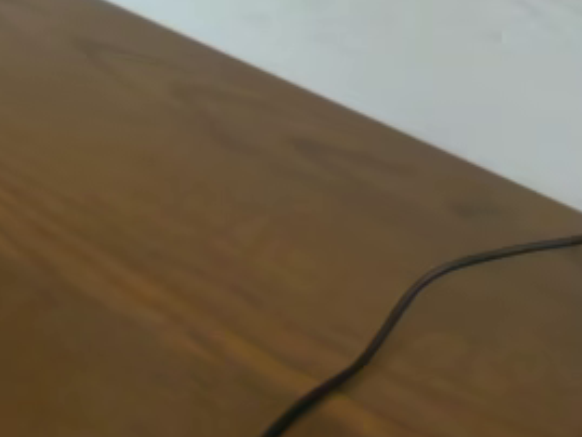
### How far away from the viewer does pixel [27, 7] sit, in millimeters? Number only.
586

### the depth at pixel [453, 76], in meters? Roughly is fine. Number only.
0.59

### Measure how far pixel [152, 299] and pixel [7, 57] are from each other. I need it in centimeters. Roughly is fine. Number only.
26

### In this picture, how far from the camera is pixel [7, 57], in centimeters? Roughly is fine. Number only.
51

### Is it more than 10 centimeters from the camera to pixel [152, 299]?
Yep.

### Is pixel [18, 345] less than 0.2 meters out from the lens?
Nope.

